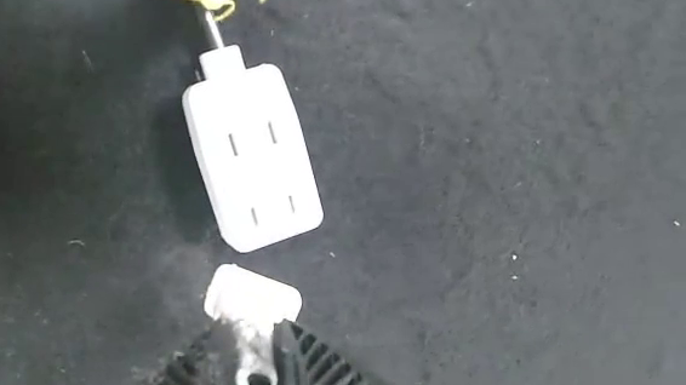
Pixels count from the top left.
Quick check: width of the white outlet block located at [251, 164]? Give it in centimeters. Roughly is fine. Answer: 3 cm
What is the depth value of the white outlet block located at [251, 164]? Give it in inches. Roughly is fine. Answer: 6 in
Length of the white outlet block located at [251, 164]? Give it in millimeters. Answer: 56 mm
